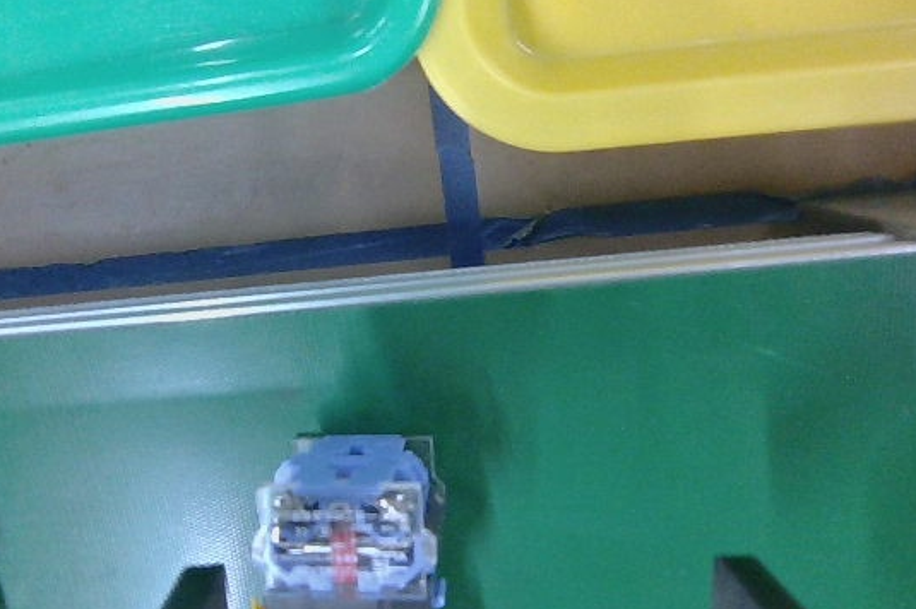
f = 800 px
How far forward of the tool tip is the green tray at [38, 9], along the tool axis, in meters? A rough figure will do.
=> 0.08 meters from the fingertips.
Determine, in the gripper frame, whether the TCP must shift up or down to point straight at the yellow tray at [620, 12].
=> Go up.
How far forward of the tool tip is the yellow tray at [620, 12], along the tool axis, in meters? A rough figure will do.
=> 0.07 meters from the fingertips.
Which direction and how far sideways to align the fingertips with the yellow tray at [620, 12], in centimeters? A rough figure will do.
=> Maybe 5 centimeters right.
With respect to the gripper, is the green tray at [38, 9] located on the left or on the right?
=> left
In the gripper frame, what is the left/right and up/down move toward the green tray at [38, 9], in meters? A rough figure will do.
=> The gripper should go 0.12 meters left and 0.13 meters up.
